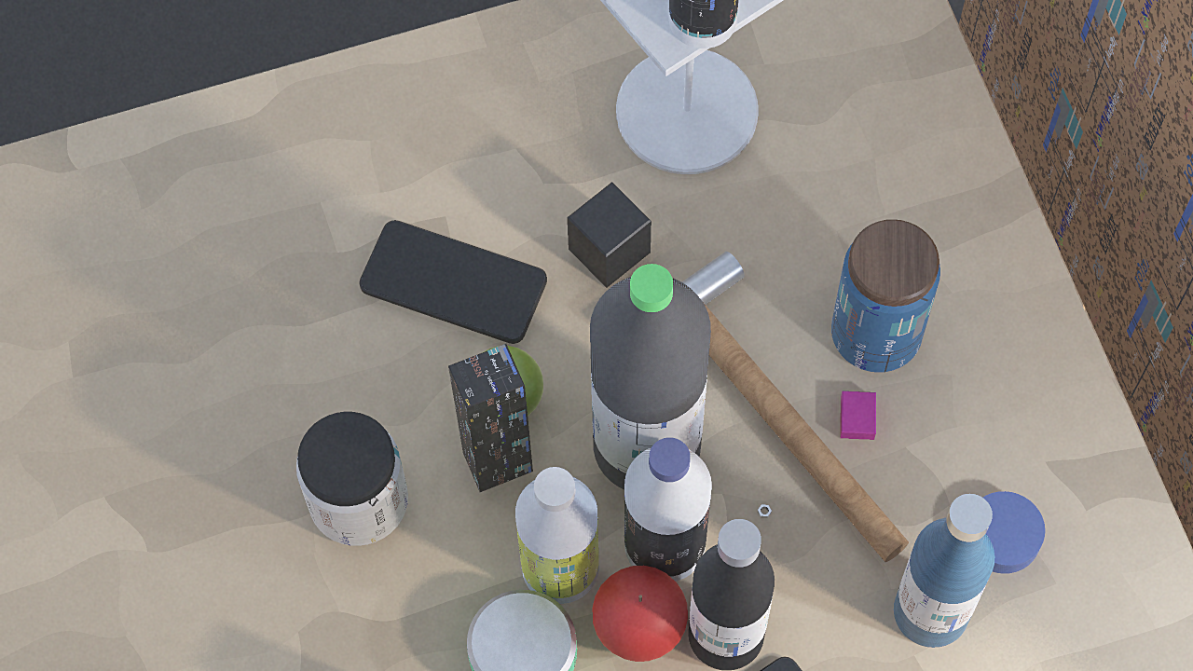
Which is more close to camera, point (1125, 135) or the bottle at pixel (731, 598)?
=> the bottle at pixel (731, 598)
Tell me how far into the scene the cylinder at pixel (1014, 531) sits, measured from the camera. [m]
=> 1.89 metres
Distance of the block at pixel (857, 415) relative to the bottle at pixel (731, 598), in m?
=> 0.27 metres
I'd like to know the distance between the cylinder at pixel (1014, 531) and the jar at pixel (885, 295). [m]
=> 0.22 metres
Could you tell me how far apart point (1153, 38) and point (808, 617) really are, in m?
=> 0.55 metres
